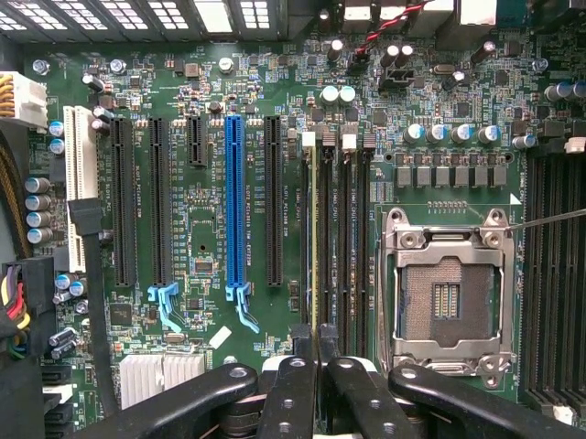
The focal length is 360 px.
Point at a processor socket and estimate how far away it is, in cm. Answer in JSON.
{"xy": [446, 297], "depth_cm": 20.1}
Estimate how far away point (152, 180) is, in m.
0.20
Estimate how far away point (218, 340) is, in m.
0.20
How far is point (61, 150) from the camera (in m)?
0.19
